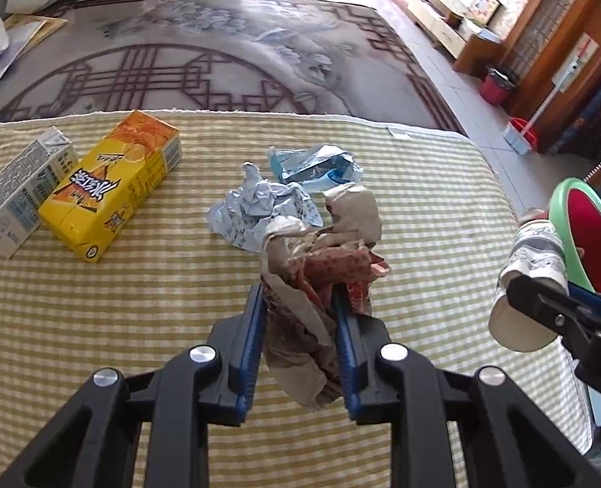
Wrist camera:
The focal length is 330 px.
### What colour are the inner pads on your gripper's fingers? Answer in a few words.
Dark blue.

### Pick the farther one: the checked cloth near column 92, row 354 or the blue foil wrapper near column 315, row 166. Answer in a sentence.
From the camera's viewpoint, the farther of the checked cloth near column 92, row 354 and the blue foil wrapper near column 315, row 166 is the blue foil wrapper.

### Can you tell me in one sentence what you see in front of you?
My black and blue gripper is around a crumpled piece of brown paper above a checked cloth, with foil wrappers and two drink cartons nearby.

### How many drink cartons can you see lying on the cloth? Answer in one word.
Two

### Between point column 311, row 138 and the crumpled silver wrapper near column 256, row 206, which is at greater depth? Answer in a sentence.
Between the crumpled silver wrapper near column 256, row 206 and point column 311, row 138, the one that lies farther from the camera is point column 311, row 138.

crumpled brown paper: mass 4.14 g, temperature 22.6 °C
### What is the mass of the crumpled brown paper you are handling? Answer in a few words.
4.14 g

